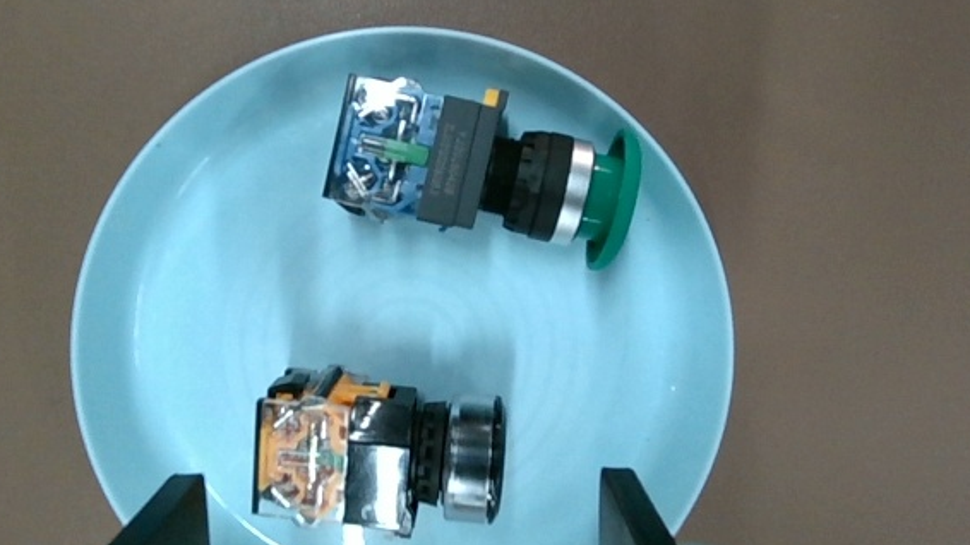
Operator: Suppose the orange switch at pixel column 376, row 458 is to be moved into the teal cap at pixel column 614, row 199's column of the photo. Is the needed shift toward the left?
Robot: no
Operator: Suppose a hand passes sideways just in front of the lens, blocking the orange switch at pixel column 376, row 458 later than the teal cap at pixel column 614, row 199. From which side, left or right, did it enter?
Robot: right
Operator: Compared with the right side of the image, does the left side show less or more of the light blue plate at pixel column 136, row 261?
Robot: more
